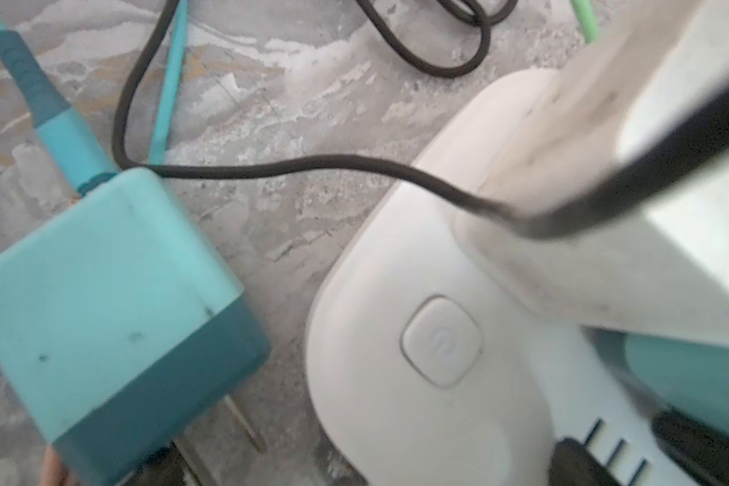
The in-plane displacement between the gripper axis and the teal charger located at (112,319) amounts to 45 millimeters left and 31 millimeters up.
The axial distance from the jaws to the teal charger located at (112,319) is 6 millimeters.
